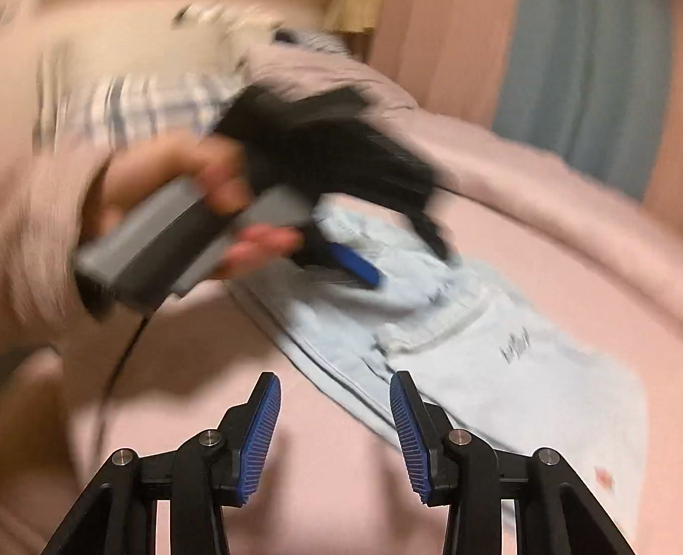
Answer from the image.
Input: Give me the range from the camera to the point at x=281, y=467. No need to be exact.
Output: 14 centimeters.
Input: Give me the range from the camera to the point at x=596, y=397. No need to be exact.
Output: 21 centimeters.
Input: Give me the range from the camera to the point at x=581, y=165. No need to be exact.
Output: 103 centimeters.
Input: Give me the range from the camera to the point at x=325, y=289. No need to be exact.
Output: 28 centimeters.
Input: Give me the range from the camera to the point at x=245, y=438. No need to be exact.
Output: 8 centimeters.
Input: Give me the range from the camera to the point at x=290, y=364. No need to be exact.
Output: 21 centimeters.
